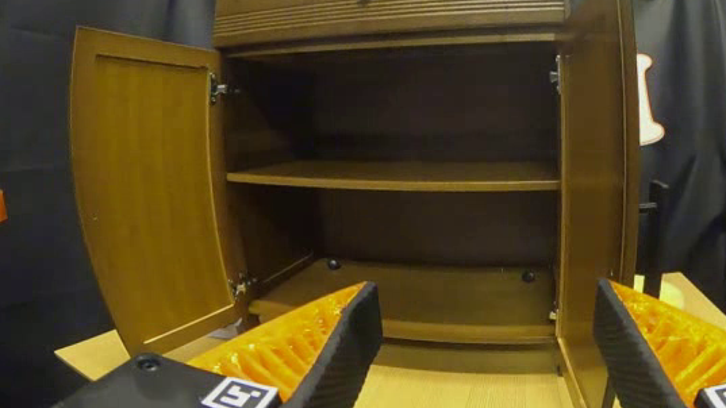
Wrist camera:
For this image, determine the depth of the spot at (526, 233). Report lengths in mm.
Approximately 971 mm.

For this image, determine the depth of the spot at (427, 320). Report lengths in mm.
Approximately 742 mm.

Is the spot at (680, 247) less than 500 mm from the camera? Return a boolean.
False

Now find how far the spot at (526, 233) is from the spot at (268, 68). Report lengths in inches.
Approximately 27.6 in.

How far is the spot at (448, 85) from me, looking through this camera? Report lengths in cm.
Approximately 87.8 cm.

